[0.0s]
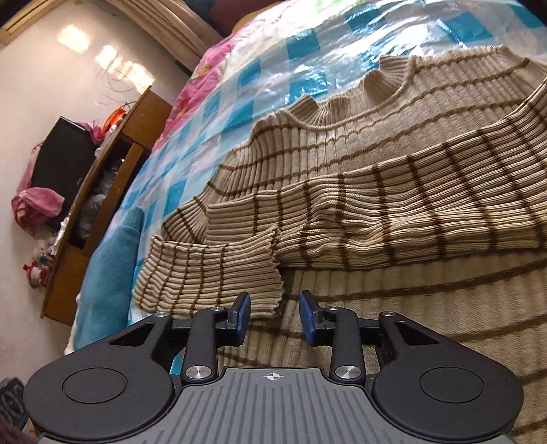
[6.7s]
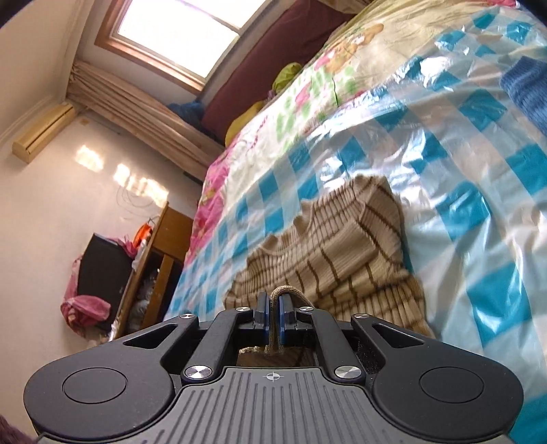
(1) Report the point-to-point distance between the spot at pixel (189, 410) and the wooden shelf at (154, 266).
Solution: ~168.8 centimetres
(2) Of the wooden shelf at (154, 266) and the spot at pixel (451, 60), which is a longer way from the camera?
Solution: the wooden shelf at (154, 266)
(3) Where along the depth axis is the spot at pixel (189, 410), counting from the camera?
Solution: ~4.2 centimetres
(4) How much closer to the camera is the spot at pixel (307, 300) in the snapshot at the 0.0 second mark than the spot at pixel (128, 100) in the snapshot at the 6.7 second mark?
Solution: 189.5 centimetres
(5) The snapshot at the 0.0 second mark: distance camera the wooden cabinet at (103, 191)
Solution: ~108.1 centimetres
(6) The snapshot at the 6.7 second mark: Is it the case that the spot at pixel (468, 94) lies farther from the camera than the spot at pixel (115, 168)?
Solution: nope
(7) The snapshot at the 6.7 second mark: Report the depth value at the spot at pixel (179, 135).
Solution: ~222.8 centimetres
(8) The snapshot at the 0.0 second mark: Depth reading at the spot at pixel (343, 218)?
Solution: ~16.0 centimetres
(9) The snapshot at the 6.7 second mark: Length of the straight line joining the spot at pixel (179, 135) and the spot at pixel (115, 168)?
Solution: ~71.6 centimetres
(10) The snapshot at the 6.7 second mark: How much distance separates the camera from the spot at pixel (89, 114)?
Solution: ~204.5 centimetres
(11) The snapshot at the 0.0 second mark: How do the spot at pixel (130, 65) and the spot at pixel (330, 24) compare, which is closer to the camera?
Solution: the spot at pixel (330, 24)
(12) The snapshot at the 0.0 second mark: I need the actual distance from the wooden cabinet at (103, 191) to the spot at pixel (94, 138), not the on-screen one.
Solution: ~45.9 centimetres
